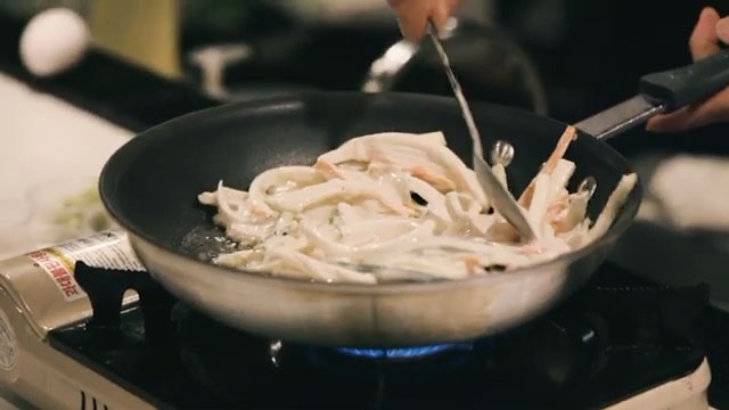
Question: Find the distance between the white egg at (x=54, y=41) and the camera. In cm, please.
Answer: Around 112.2 cm

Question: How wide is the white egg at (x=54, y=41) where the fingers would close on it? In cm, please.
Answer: Around 4.8 cm

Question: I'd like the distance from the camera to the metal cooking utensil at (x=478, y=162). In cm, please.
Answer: Around 74.2 cm

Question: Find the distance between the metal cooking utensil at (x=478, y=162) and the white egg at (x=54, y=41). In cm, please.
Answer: Around 46.3 cm

